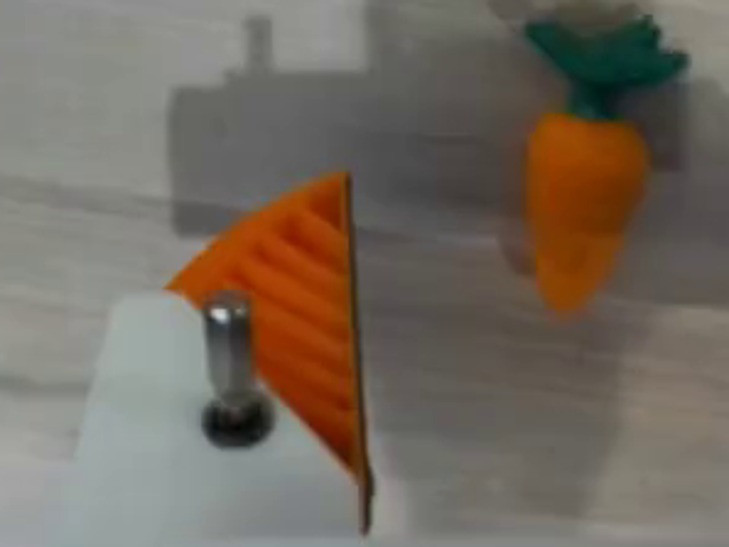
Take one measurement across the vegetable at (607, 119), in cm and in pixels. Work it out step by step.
Actual size ≈ 5.9 cm
Edge pixels: (606, 32), (609, 270)
Size in pixels = √((609 − 606)² + (270 − 32)²) = 238 px
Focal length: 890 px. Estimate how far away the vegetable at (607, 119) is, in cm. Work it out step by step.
Distance from the camera = focal length × actual size ÷ size in pixels = 890 × 5.9 ÷ 238 = 22.1 cm
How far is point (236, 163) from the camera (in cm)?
23.1
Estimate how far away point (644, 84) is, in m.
0.219
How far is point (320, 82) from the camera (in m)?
0.224
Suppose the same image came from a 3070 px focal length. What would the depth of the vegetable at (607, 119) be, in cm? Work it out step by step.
Distance from the camera = focal length × actual size ÷ size in pixels = 3070 × 5.9 ÷ 238 = 76.1 cm
